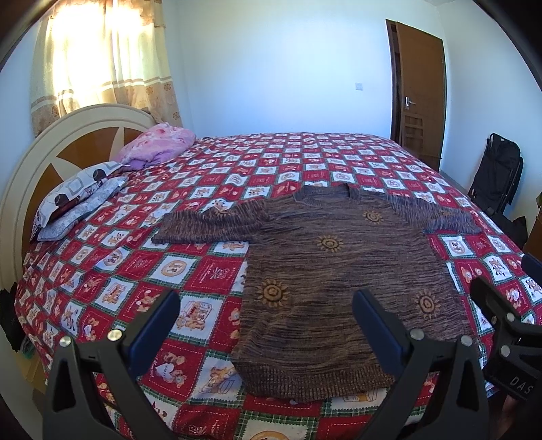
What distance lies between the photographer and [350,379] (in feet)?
0.650

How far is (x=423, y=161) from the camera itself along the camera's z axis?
1889 mm

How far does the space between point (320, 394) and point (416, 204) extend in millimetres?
544

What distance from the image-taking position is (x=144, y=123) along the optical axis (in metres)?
1.332

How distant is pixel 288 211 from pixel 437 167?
2.758 m

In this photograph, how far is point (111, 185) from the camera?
74.8cm

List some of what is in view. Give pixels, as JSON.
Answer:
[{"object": "headboard", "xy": [50, 142]}, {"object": "patterned pillow", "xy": [78, 190]}]

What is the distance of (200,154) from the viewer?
107.2 cm

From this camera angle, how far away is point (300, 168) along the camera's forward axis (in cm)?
75.1

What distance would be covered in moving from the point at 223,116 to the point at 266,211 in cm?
222.3

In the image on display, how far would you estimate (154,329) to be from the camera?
3.01 inches

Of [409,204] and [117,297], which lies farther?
[409,204]

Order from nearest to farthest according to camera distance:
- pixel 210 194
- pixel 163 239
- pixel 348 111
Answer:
1. pixel 163 239
2. pixel 210 194
3. pixel 348 111

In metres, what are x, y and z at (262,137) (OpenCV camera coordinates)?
(-0.018, -0.662, 1.358)

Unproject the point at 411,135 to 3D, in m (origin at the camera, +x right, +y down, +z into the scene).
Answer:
(1.714, -1.113, 1.784)

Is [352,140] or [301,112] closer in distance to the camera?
[352,140]

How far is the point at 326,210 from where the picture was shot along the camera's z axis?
1.588ft

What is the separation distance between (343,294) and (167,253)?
35.9 centimetres
